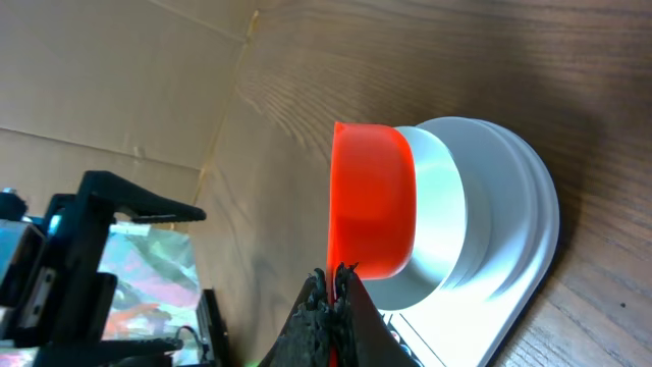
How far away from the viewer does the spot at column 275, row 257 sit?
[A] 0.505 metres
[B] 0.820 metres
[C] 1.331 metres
A
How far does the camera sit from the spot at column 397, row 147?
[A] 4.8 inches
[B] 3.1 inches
A
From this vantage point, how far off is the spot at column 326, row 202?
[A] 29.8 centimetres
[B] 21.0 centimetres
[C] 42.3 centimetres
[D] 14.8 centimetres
C
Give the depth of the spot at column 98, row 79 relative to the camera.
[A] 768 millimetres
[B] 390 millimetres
A
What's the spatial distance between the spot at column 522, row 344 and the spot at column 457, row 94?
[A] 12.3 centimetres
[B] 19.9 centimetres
B
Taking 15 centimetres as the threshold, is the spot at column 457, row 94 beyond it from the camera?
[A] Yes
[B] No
A
